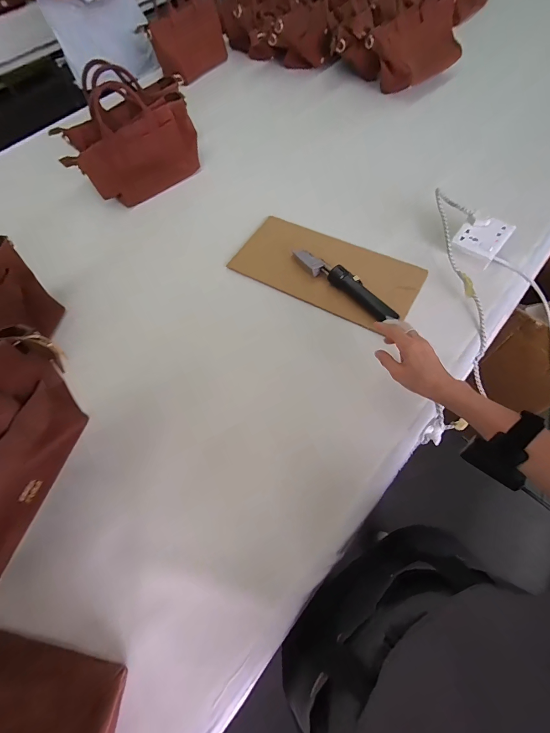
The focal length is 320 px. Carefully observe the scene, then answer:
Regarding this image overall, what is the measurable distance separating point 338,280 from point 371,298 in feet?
0.255

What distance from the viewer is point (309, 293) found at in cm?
66.8

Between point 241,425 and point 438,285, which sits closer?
point 241,425

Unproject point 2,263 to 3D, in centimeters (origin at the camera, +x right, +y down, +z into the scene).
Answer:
(-49.6, -18.7, 57.9)

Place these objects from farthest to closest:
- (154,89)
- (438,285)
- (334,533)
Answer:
1. (154,89)
2. (438,285)
3. (334,533)

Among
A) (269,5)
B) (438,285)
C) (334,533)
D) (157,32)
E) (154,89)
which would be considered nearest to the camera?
(334,533)

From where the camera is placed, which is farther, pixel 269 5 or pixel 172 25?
pixel 269 5

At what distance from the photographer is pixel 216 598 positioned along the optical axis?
1.430ft

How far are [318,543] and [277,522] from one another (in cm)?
6.7

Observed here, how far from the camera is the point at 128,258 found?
3.111 feet

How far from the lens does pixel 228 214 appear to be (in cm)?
99.3

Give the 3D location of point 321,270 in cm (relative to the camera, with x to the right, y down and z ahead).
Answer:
(9.8, -20.1, 66.5)

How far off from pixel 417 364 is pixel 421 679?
31.6cm

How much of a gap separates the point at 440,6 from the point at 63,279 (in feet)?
4.483

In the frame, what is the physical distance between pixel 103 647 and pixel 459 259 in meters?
0.894

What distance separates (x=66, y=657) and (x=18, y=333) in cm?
39.3

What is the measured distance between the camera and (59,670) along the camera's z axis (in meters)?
0.366

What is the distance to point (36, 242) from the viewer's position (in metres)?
0.824

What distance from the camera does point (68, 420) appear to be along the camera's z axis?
451mm

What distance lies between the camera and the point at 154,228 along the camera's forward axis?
0.949 metres

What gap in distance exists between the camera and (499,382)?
2.976 feet

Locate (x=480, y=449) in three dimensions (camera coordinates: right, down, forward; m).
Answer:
(0.263, 0.106, 0.406)

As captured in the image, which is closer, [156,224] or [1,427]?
[1,427]
